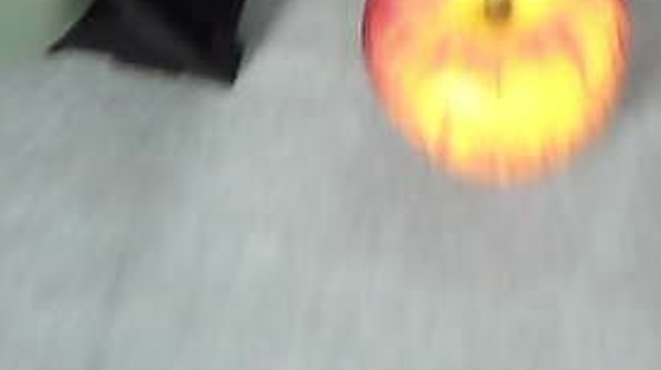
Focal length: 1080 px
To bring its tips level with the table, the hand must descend 7 inches.
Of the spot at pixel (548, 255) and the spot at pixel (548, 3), the spot at pixel (548, 255) is lower.
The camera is 12 inches above the table.
